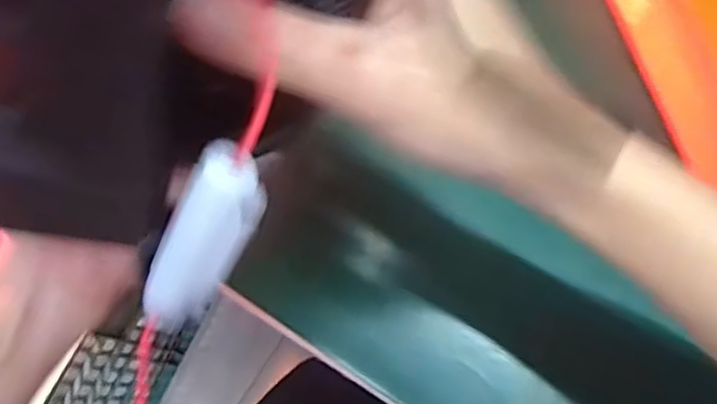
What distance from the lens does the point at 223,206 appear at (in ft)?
0.492

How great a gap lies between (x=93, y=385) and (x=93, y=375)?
18 millimetres

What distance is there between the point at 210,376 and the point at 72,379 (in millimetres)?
375

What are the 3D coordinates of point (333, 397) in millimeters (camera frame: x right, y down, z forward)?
(-20, 156, 553)

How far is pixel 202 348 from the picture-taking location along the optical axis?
108.8cm

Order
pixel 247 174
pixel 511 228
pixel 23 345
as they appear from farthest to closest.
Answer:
pixel 511 228 > pixel 23 345 > pixel 247 174

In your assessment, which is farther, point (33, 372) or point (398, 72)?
point (33, 372)

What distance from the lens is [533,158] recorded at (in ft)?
0.635

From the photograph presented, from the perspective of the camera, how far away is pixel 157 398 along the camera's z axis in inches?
41.61

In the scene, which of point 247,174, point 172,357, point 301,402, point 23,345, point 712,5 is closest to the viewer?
point 247,174

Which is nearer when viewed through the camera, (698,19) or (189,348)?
(698,19)

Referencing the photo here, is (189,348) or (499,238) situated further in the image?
(189,348)

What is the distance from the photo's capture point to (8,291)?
0.264 meters

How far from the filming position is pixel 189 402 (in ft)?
3.549

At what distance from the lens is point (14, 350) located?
10.72 inches

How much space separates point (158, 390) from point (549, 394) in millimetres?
842

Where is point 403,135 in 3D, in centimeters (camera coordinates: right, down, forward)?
(1.1, -1.7, 17.7)

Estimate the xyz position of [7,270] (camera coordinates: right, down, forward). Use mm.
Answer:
(-134, 26, 264)

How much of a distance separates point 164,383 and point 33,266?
2.804 ft

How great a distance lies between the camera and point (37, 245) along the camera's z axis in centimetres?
26.0

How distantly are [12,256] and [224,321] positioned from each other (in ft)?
2.811

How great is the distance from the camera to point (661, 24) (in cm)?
33.4

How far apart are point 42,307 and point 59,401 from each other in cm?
53.5
